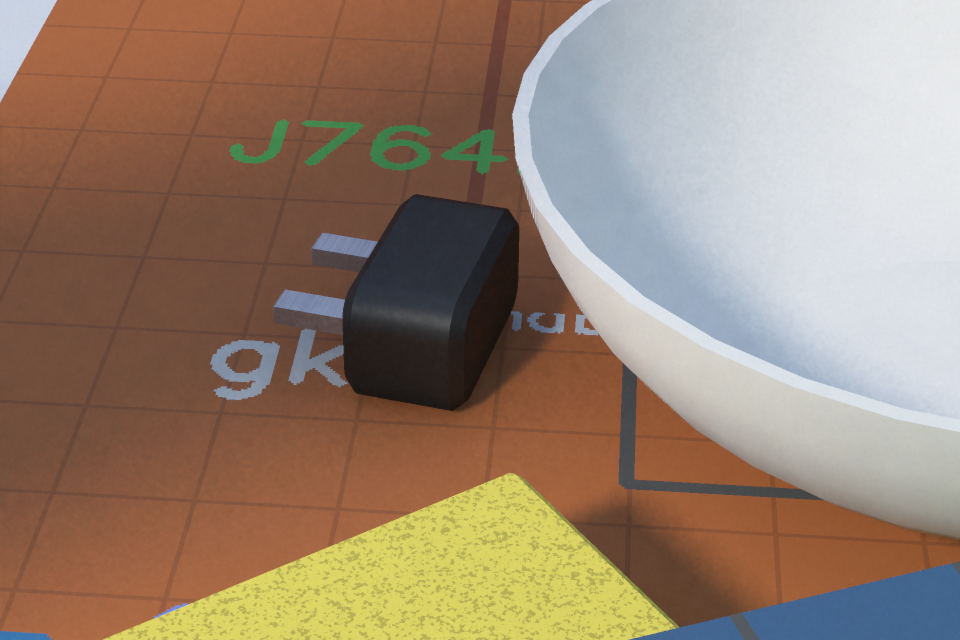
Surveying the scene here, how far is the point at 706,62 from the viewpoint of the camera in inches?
17.47

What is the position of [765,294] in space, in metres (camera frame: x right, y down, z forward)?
(0.059, -0.005, 0.426)

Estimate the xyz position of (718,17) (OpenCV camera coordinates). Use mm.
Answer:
(52, -65, 445)

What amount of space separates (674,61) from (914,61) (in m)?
0.059

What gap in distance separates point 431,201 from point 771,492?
0.092m

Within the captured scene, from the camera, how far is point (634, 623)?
0.309 m

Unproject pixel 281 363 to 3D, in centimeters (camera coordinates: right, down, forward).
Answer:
(-4.0, 0.9, 41.4)

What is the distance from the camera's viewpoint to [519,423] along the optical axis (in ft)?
1.307

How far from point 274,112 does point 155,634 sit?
0.706 ft

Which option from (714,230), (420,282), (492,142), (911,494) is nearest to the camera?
(911,494)

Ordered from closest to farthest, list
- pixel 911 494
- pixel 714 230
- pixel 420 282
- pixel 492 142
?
1. pixel 911 494
2. pixel 420 282
3. pixel 714 230
4. pixel 492 142

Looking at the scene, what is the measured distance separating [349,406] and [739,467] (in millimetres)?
77

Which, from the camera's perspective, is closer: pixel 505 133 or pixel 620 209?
pixel 620 209

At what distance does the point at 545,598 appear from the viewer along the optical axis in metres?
0.314

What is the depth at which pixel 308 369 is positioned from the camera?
0.412 meters

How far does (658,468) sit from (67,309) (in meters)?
0.130

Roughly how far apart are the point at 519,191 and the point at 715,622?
0.776ft

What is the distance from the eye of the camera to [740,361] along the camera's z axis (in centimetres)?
31.9

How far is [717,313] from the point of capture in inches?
16.43

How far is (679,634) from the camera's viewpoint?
0.241 meters

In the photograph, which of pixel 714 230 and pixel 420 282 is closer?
pixel 420 282

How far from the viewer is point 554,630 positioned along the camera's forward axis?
308 mm

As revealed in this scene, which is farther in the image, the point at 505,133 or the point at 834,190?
the point at 505,133
